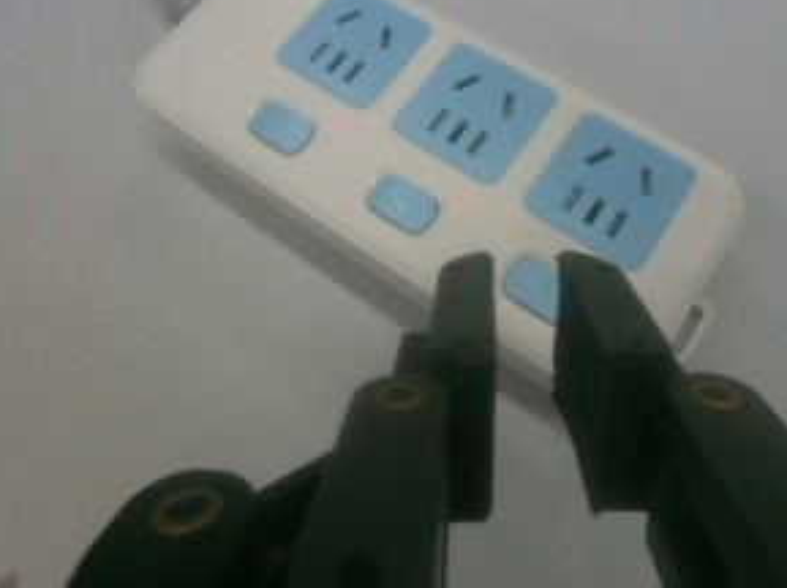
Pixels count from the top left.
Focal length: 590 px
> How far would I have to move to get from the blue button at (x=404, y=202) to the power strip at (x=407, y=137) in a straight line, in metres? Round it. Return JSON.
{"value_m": 0.02}
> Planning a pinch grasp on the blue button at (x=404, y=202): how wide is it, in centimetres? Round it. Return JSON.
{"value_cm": 1}
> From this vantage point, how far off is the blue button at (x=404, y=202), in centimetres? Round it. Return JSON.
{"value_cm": 15}
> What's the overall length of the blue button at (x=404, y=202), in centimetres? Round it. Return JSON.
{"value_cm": 2}
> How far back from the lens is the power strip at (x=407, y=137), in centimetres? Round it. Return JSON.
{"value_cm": 16}
